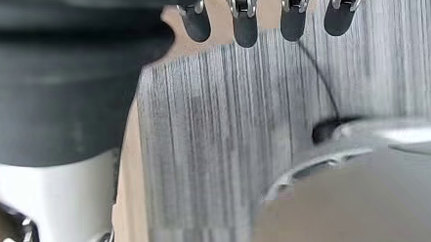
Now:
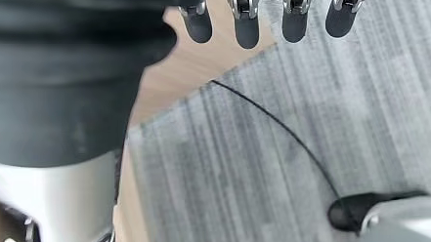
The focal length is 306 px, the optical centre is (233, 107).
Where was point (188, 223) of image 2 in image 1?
[186, 179]
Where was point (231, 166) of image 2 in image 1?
[240, 132]
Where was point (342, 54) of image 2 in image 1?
[384, 38]
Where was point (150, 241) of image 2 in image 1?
[145, 188]
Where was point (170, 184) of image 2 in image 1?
[174, 138]
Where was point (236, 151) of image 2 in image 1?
[248, 118]
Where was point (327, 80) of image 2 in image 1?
[361, 63]
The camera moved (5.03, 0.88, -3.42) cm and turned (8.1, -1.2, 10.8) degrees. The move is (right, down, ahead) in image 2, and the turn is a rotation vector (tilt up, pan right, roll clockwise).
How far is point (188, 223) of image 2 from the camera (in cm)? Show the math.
Match in image 1: (186, 179)
Lens distortion: small
Corrected for the turn = (186, 179) rotated by (-8.1, 1.2, -10.8) degrees = (210, 233)
Disparity in x = 210 - 188 = 22 px
Pixels from centre = 210 - 233 = -23 px
Depth = (focal length · move right - pixels from centre · move ahead) / disparity = (306 · 5.03 - (-23) · (-3.42)) / 22 = (1539.18 - 78.66) / 22 = 1460.52 / 22 = 66.4 cm
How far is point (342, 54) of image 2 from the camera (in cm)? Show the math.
Match in image 1: (384, 38)
Lens distortion: small
Corrected for the turn = (384, 38) rotated by (-8.1, 1.2, -10.8) degrees = (376, 55)
Disparity in x = 376 - 342 = 34 px
Pixels from centre = 376 - 233 = 143 px
Depth = (focal length · move right - pixels from centre · move ahead) / disparity = (306 · 5.03 - 143 · (-3.42)) / 34 = (1539.18 - (-489.06)) / 34 = 2028.24 / 34 = 59.7 cm
